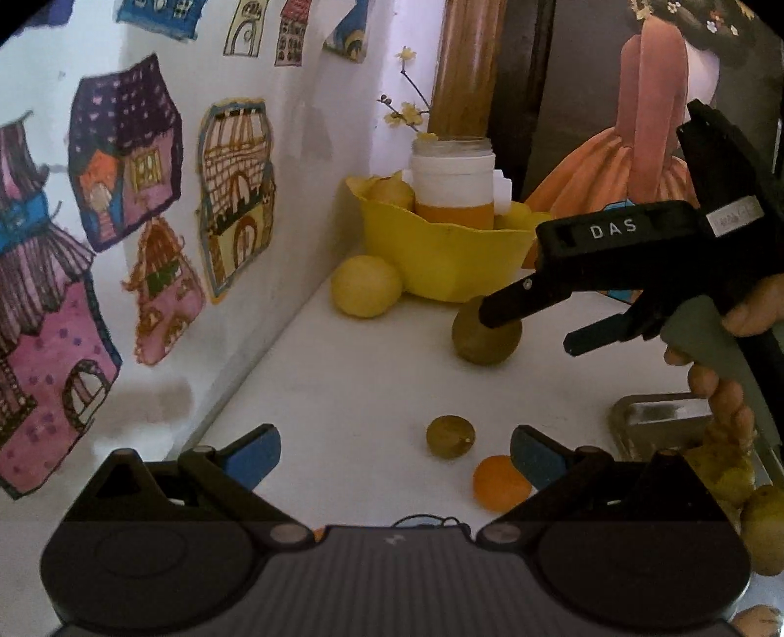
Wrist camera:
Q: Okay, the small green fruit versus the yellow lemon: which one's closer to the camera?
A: small green fruit
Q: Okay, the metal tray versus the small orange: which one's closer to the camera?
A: small orange
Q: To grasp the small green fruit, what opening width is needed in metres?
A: 0.029
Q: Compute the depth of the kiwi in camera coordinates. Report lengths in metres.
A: 0.274
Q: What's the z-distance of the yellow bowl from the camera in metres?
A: 0.303
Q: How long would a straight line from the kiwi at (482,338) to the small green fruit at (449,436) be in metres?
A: 0.098
